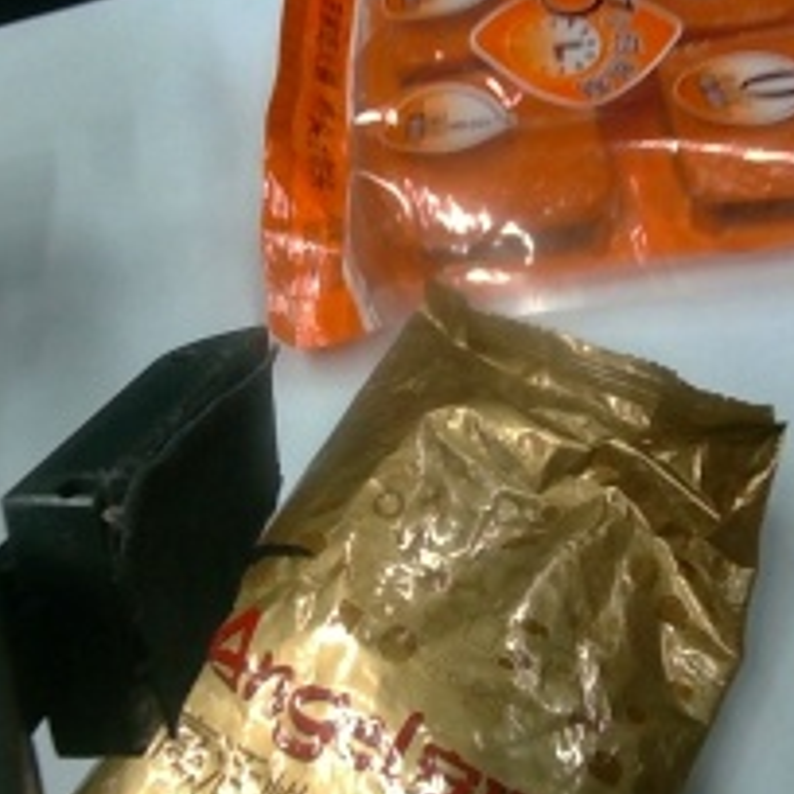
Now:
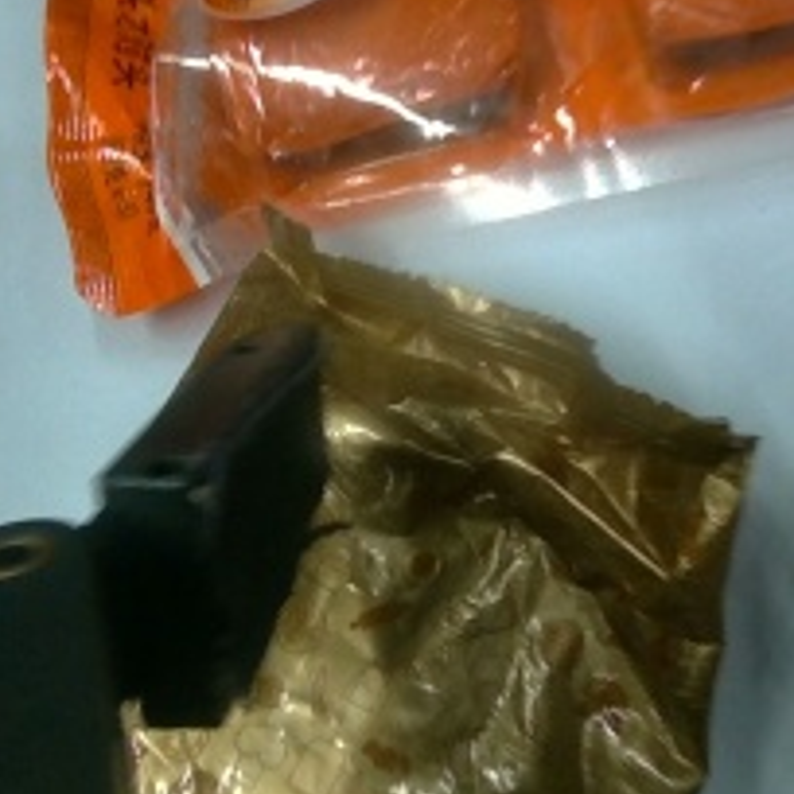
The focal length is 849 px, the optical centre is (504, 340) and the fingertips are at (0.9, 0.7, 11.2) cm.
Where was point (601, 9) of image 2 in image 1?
[666, 174]
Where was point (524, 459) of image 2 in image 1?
[626, 444]
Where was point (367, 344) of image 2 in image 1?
[500, 376]
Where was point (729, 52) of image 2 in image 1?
[753, 213]
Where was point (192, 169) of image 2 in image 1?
[367, 251]
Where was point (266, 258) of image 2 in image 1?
[422, 315]
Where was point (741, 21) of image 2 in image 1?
[762, 193]
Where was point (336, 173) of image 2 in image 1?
[472, 264]
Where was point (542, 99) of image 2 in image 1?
[621, 230]
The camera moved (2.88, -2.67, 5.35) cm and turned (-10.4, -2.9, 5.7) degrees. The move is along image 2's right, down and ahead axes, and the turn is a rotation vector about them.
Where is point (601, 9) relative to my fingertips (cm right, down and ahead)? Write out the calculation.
Same point in image 1: (666, 174)
Lens distortion: small
Corrected for the turn = (666, 174) rotated by (10.4, 2.9, -5.7) degrees = (695, -15)
Disparity in x = 695 - 601 = 94 px
Pixels from centre = 695 - 504 = 191 px
Depth = (focal length · move right - pixels from centre · move ahead) / disparity = (849 · 2.88 - 191 · 5.35) / 94 = (2445.12 - 1021.85) / 94 = 1423.27 / 94 = 15.1 cm
Right of the camera = (x - centre x) · depth / focal length = (601 - 504) · 15.1 / 849 = 1.7 cm
Down from the camera = (y - centre y) · depth / focal length = (9 - 340) · 15.1 / 849 = -5.9 cm
Offset = (right, down, depth) - fingertips = (1.7, -5.9, 15.1) - (0.9, 0.7, 11.2) = (0.8, -6.6, 3.9) cm
Between the fingers? no
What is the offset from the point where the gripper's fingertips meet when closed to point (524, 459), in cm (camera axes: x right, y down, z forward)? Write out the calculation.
Same point in image 1: (626, 444)
Lens distortion: small
Corrected for the turn = (626, 444) rotated by (10.4, 2.9, -5.7) degrees = (672, 275)
Disparity in y = 275 - 459 = -184 px
Pixels from centre = 275 - 340 = -65 px
Depth = (focal length · move down - pixels from centre · move ahead) / disparity = (849 · (-2.67) - (-65) · 5.35) / (-184) = (-2266.83 - (-347.75)) / (-184) = -1919.08 / (-184) = 10.4 cm
Right of the camera = (x - centre x) · depth / focal length = (524 - 504) · 10.4 / 849 = 0.2 cm
Down from the camera = (y - centre y) · depth / focal length = (459 - 340) · 10.4 / 849 = 1.5 cm
Offset = (right, down, depth) - fingertips = (0.2, 1.5, 10.4) - (0.9, 0.7, 11.2) = (-0.7, 0.8, -0.8) cm
Between the fingers? yes
